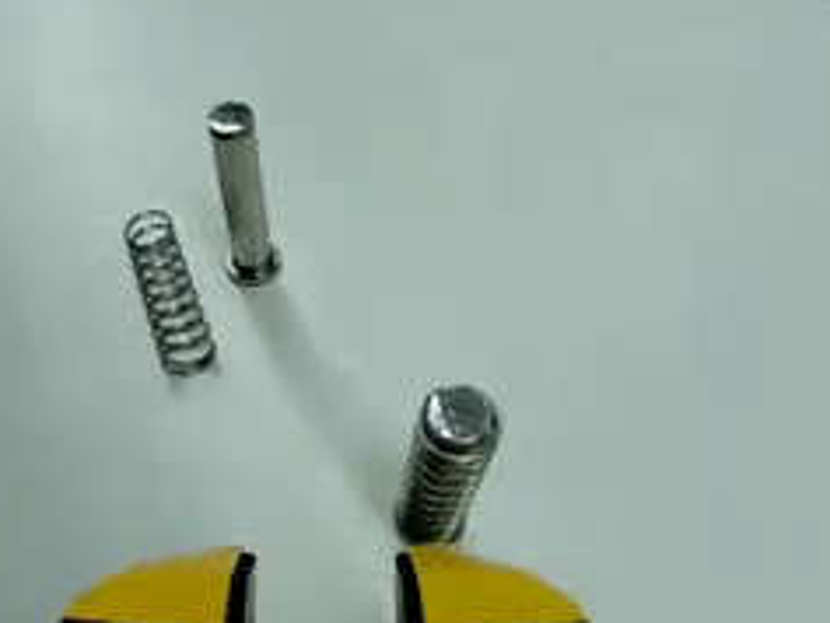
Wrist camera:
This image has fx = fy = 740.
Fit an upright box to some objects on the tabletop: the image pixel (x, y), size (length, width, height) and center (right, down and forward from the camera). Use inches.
1. metal bolt with spring: [457, 432], [0.6, 0.4, 2.3], [0.2, 1.4, 5.9] in
2. metal spring: [436, 498], [0.6, 0.2, 1.8], [0.2, 1.7, 6.1] in
3. silver metal pin: [232, 134], [0.5, 0.3, 2.3], [-1.8, -1.1, 7.5] in

